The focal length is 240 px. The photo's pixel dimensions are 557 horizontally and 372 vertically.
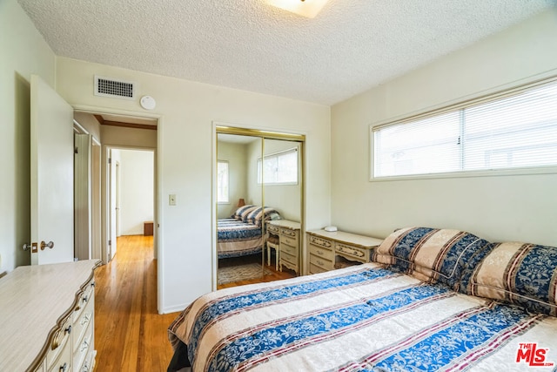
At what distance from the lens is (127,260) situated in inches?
184

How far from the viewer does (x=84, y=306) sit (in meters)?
1.45

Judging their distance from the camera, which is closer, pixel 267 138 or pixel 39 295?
pixel 39 295

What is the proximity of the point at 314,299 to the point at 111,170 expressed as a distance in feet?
16.2

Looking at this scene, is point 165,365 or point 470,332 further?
point 165,365

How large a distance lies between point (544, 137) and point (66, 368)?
3.18 m

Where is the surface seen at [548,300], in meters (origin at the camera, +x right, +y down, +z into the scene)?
(1.51, 0.64, 1.36)

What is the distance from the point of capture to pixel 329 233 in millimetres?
3260

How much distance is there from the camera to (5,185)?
1.48 m

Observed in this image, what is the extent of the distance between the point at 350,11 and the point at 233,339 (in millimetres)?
2140

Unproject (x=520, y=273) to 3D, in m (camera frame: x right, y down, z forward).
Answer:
(1.48, 0.53, 1.50)

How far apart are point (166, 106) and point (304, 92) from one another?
167cm

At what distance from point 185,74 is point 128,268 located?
3.39m

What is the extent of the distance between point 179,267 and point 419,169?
9.26 ft

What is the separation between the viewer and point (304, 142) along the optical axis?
3.55m

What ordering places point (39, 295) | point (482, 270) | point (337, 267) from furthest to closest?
1. point (337, 267)
2. point (482, 270)
3. point (39, 295)

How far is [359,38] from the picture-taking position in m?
2.01

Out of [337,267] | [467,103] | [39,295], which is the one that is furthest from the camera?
[337,267]

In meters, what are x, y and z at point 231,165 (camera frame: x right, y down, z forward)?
(-0.61, -0.27, 3.18)

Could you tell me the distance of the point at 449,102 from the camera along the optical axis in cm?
226

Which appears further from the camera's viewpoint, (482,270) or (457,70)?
(457,70)

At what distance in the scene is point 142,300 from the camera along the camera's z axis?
292cm

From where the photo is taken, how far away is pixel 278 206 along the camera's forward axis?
11.5 ft
